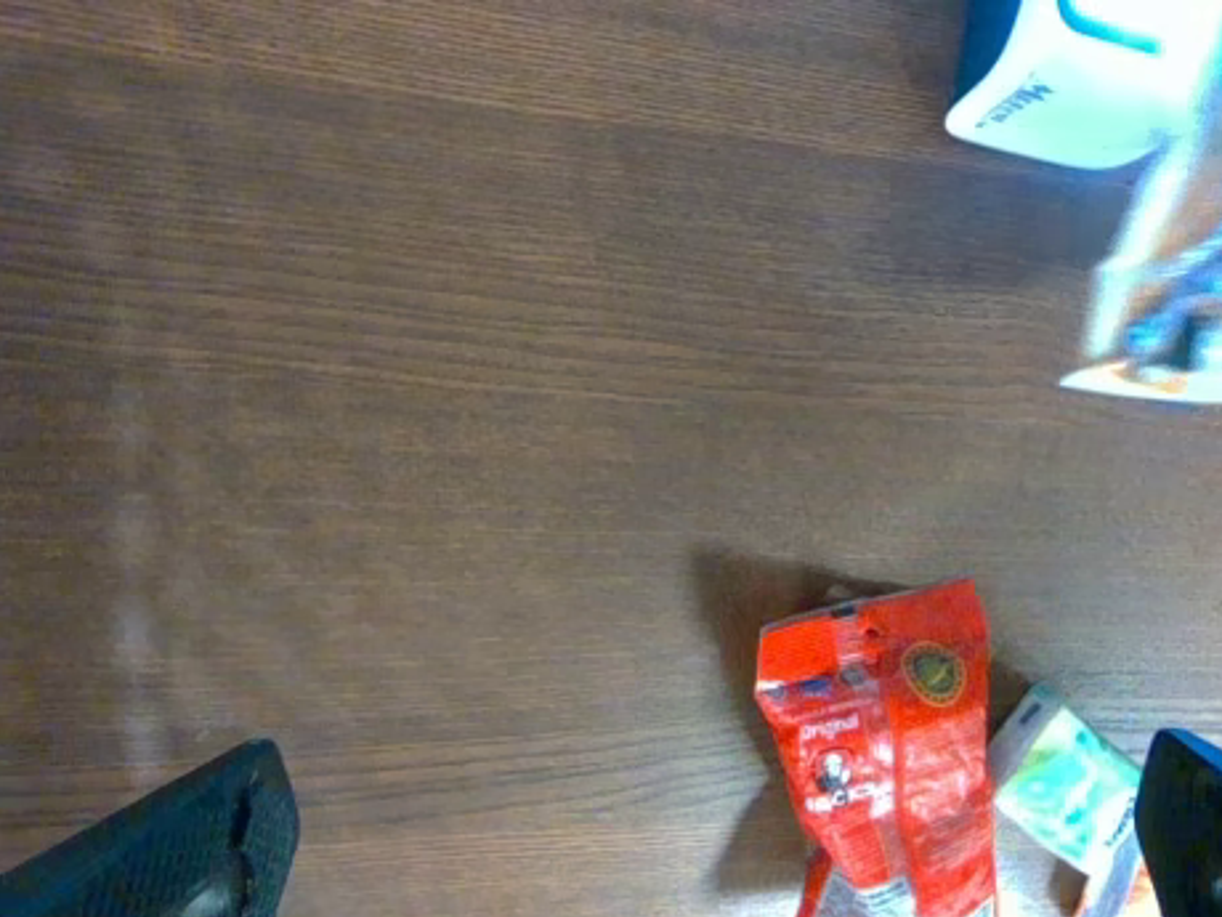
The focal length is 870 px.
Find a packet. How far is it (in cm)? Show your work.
Location: (870, 665)
Endpoints: (789, 786), (984, 759)
Size in pixels = √((984 - 789)² + (786 - 759)²) = 197 px
Physical size ≈ 8.2 cm
Distance = focal length · physical size / size in pixels = 870 · 8.2 / 197 = 36.2 cm
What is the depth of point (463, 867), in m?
0.346
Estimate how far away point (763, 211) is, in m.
0.347
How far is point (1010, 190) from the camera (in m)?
0.372
